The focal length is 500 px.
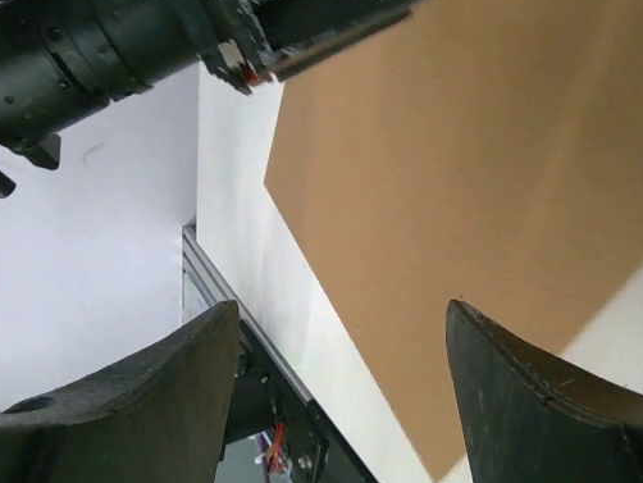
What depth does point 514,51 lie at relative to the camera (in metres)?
0.227

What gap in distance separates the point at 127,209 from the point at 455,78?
1.855ft

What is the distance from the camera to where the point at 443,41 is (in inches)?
10.38

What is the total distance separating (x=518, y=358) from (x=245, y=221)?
1.519ft

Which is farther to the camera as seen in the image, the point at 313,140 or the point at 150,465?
the point at 313,140

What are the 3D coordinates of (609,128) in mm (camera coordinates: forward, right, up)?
(193, 114, 45)

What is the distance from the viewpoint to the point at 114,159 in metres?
0.666

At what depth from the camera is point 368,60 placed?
0.320 meters

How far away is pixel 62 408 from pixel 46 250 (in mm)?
690

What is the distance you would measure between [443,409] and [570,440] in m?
0.258

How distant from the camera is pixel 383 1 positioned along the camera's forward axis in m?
0.215

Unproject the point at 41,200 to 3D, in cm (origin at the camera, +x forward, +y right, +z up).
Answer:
(64.6, -35.3, 5.1)

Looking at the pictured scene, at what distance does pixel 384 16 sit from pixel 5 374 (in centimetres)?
76.6

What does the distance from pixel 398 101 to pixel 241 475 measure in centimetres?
55.4

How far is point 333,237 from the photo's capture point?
1.273 feet

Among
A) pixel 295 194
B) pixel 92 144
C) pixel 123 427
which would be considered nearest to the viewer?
pixel 123 427

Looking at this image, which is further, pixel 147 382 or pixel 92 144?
pixel 92 144

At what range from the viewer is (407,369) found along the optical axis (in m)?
0.333

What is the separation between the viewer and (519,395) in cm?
8.3

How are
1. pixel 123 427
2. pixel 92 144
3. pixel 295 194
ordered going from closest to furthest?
pixel 123 427 < pixel 295 194 < pixel 92 144

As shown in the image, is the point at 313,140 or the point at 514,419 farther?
the point at 313,140

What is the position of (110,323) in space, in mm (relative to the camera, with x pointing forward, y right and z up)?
(786, -326, -127)

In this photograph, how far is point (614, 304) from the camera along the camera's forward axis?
0.201 metres
